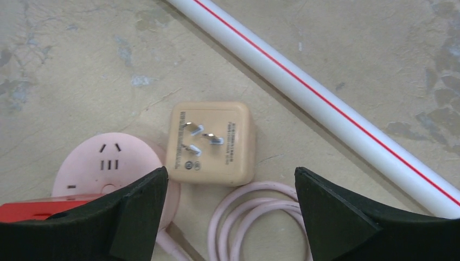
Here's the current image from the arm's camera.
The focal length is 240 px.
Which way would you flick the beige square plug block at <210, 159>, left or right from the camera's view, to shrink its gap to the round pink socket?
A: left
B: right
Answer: A
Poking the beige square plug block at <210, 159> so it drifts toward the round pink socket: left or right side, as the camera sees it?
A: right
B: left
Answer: A
